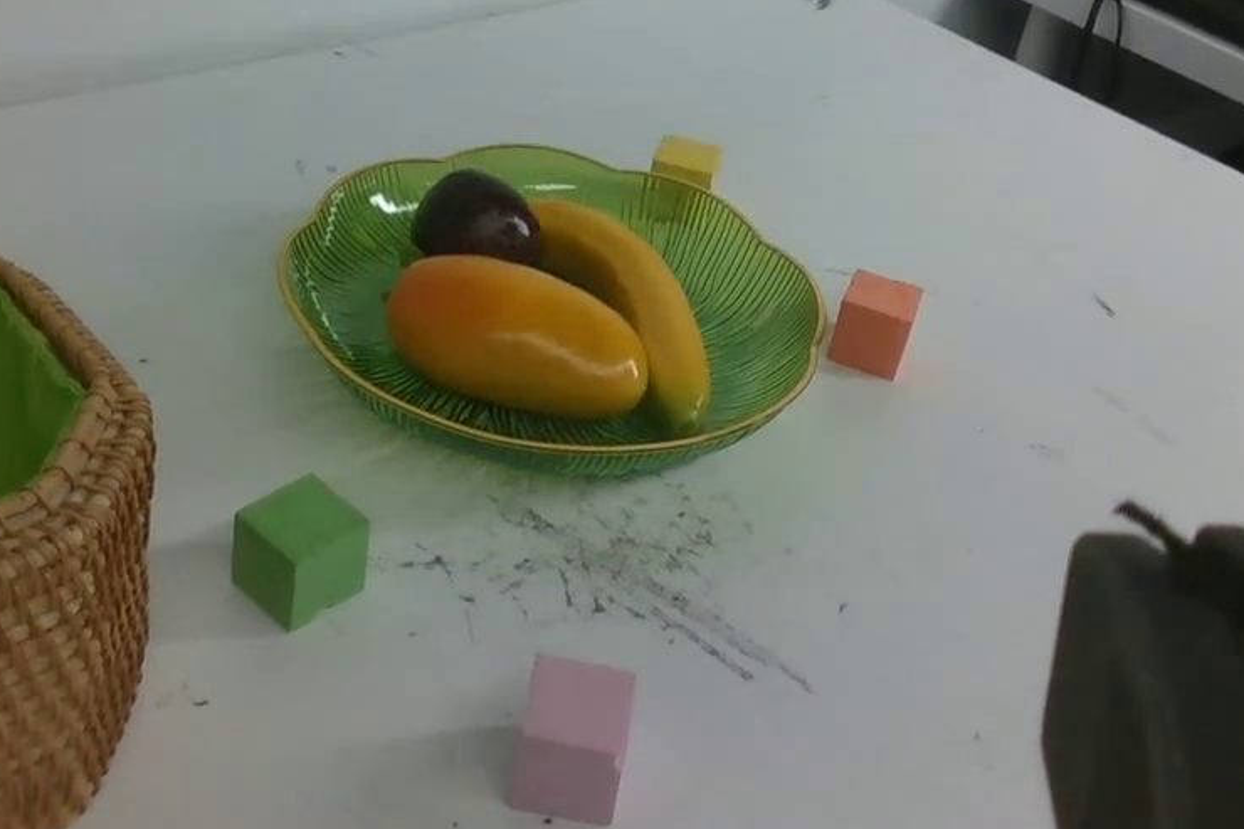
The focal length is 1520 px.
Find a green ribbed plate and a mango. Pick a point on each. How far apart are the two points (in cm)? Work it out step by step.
Green ribbed plate: at (345, 253), depth ≈ 73.2 cm
Mango: at (503, 333), depth ≈ 63.0 cm
Gap across the image ≈ 8.8 cm
Depth gap = 73.2 - 63.0 = 10.2 cm
Total distance = √(gap across the image² + depth gap²) = √(8.8² + 10.2²) = 13.5 cm
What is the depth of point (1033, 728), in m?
0.579
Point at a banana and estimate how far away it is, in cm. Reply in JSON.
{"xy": [600, 258], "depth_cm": 69.8}
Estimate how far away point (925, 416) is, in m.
0.743
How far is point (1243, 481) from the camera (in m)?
0.733
